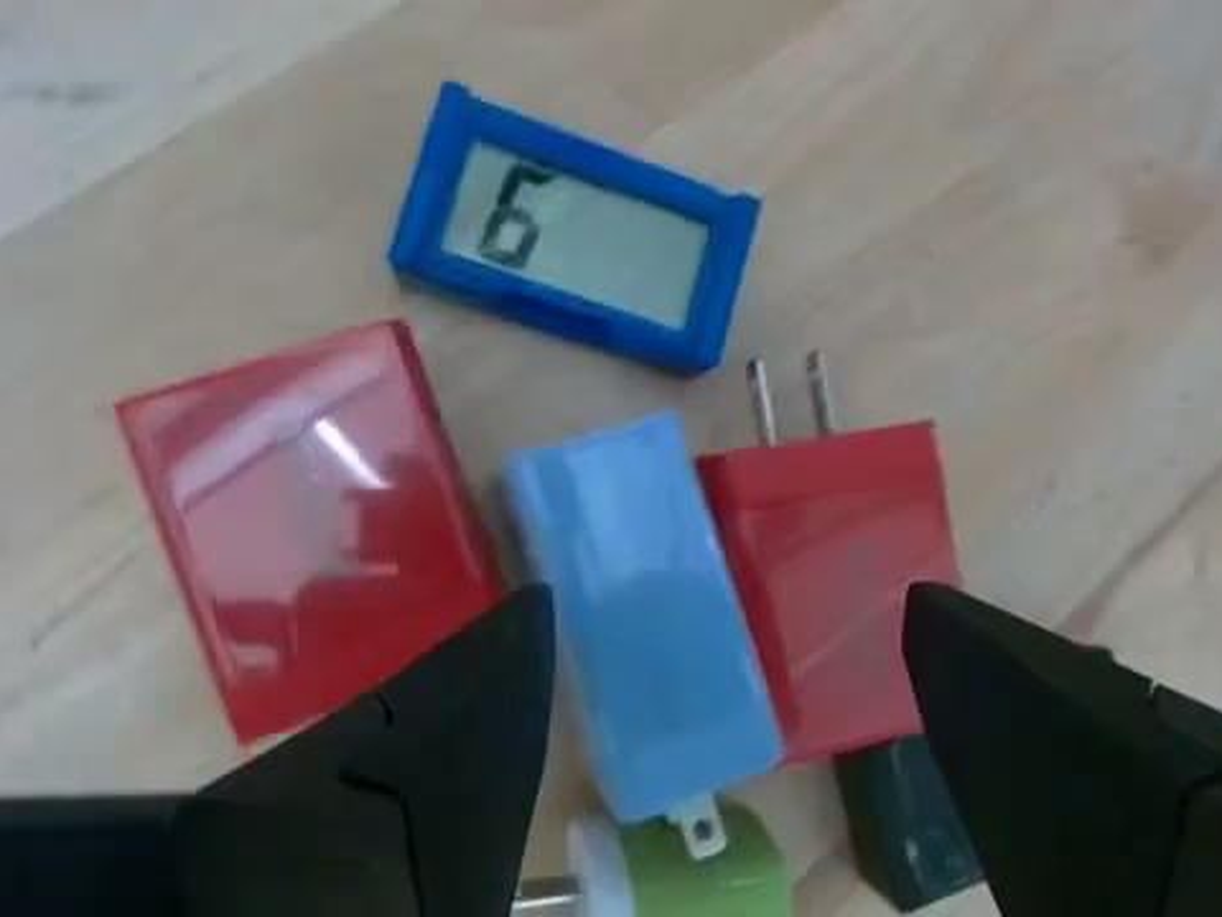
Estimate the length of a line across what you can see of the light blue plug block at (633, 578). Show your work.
Actual span ~ 5.3 cm
Endpoints: (589, 434), (700, 797)
Span in pixels = sqrt((700 - 589)**2 + (797 - 434)**2) = 380 px
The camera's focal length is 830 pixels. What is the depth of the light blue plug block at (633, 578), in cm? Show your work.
Depth = focal length * actual span / span in pixels = 830 * 5.3 / 380 = 11.6 cm
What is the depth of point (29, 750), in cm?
13.4
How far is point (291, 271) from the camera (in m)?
0.148
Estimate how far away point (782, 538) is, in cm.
13.9
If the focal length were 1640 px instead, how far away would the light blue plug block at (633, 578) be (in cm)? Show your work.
Depth = focal length * actual span / span in pixels = 1640 * 5.3 / 380 = 22.9 cm
